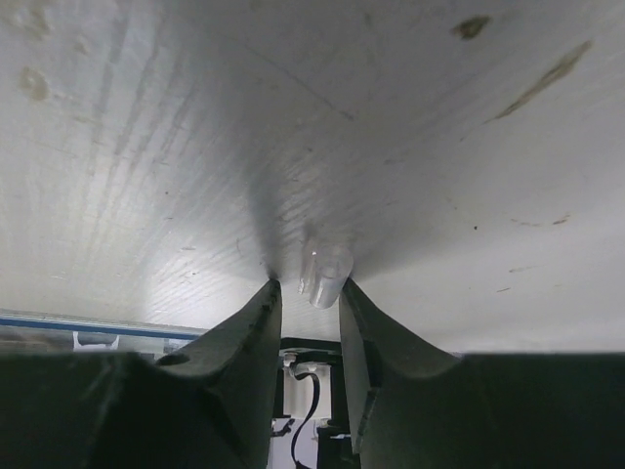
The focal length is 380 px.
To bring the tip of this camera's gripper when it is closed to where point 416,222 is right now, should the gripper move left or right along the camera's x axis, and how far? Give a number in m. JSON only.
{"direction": "right", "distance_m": 0.028}

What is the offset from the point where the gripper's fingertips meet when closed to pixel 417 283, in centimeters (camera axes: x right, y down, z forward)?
(4.3, 0.1, 0.4)

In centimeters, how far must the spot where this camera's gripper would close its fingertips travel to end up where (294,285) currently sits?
0.8

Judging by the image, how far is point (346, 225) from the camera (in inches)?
3.92

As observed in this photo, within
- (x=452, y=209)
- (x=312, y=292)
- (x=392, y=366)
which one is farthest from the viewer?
(x=312, y=292)

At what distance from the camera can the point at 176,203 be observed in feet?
0.289

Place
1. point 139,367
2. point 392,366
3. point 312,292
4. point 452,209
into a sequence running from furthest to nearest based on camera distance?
1. point 312,292
2. point 452,209
3. point 392,366
4. point 139,367

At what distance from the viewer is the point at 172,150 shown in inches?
2.72

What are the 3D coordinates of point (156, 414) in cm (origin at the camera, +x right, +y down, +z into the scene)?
(-1.6, 1.8, 3.9)

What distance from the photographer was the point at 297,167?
0.074 m

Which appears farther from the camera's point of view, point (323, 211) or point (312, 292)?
point (312, 292)

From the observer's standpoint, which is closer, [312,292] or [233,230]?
[233,230]

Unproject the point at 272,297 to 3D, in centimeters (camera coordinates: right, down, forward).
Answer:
(-1.3, 1.9, 11.7)

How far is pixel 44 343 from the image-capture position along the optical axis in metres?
0.297

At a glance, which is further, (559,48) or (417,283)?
(417,283)

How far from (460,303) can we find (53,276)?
6.94 inches

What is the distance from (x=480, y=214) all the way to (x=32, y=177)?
0.100 meters

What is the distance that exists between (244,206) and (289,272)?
51 millimetres

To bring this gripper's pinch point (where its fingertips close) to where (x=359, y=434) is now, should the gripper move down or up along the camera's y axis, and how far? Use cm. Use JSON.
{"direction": "down", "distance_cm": 2.6}

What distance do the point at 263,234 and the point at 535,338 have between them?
29.8 centimetres

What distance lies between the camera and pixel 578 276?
144 millimetres

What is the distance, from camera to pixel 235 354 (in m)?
0.073

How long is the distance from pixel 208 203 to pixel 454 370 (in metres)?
0.066

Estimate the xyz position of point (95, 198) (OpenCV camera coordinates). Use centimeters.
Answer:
(-5.0, -0.9, 8.5)

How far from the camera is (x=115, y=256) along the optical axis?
0.398 feet

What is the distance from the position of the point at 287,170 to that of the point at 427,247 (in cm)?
5.8

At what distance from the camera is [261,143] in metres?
0.067
